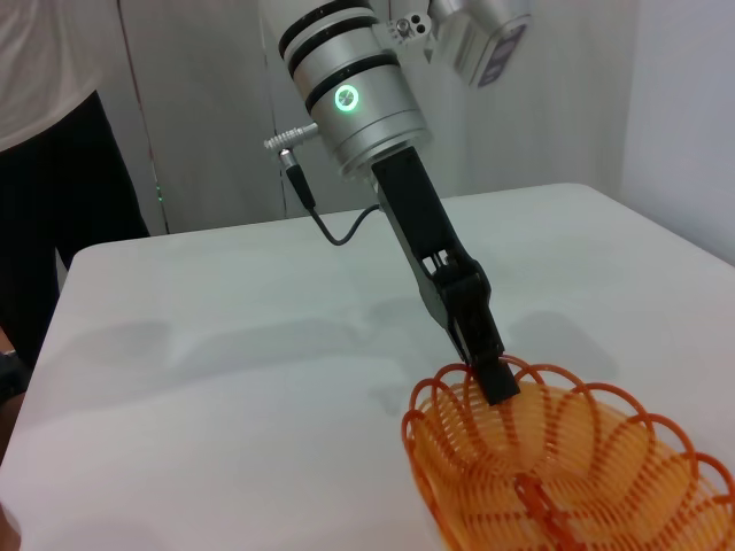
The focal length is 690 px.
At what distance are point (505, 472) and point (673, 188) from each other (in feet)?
1.66

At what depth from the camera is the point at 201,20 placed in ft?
6.30

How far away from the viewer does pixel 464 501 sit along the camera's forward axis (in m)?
0.38

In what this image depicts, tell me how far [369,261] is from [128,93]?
1.53 m

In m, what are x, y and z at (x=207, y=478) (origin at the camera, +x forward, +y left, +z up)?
(0.423, 0.102, -0.122)

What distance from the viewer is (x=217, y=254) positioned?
728 mm

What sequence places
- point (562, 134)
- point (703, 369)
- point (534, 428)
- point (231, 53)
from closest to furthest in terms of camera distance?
point (534, 428)
point (703, 369)
point (562, 134)
point (231, 53)

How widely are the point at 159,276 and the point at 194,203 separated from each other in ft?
4.95

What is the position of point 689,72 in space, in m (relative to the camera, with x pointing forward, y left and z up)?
(0.730, -0.326, 0.213)

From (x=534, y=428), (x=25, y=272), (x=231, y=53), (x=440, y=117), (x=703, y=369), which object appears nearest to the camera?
(x=534, y=428)

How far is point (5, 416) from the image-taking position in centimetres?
170.5

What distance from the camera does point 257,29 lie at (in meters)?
1.96

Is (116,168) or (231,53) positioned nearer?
(116,168)

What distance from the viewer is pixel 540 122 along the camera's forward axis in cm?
111.9

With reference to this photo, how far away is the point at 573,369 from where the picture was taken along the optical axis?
1.701ft

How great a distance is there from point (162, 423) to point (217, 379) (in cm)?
5.8

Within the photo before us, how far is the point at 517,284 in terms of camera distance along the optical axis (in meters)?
0.65

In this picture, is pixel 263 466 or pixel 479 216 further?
pixel 479 216

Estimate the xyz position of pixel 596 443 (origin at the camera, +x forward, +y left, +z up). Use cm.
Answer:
(39.4, -12.4, -9.4)

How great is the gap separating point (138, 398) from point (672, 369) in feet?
1.27

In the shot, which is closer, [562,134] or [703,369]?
[703,369]

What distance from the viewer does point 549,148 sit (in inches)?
43.12
